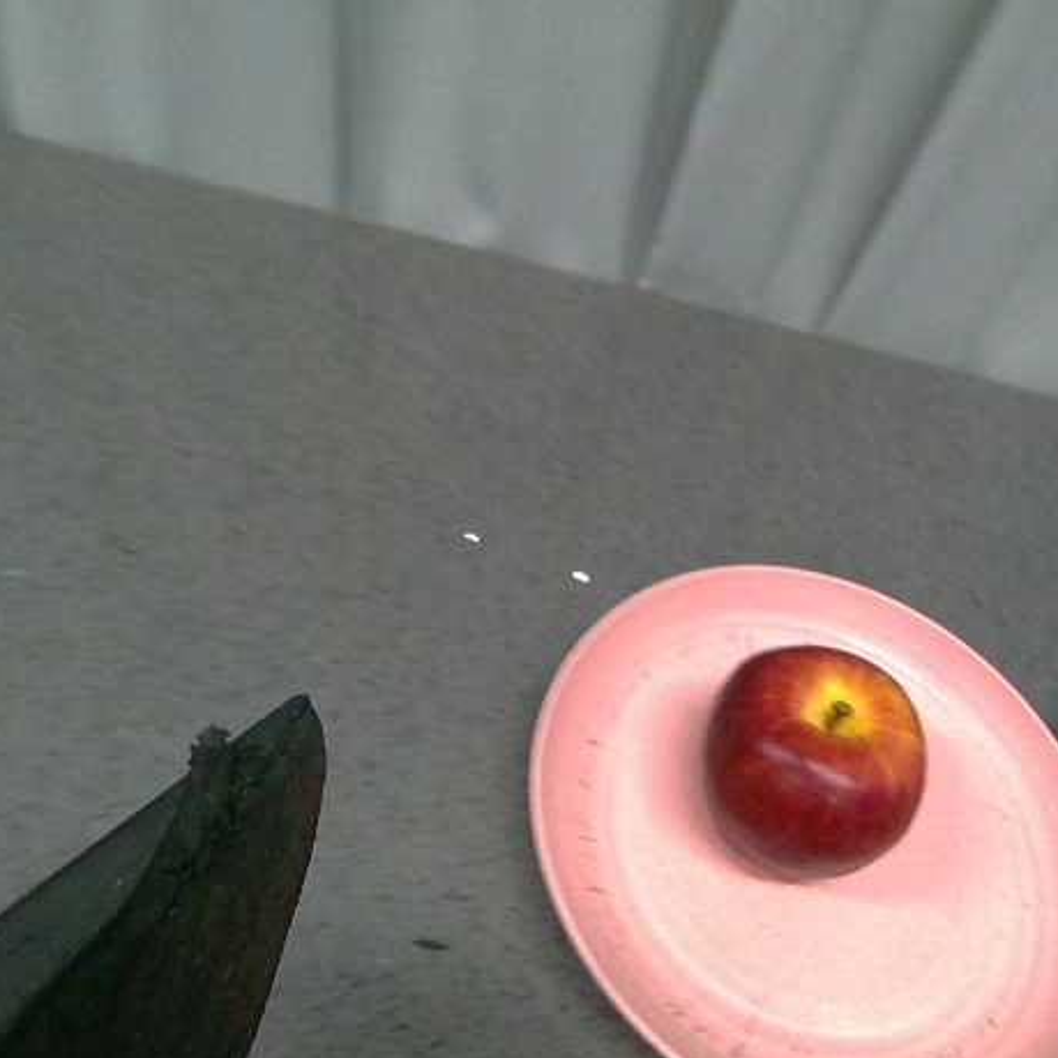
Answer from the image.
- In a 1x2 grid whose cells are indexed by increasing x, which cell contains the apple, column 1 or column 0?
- Column 1.
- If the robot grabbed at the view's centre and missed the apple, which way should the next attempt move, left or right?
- Right.
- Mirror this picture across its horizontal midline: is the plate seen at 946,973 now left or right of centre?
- Right.
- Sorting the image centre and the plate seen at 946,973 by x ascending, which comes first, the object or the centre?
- The centre.
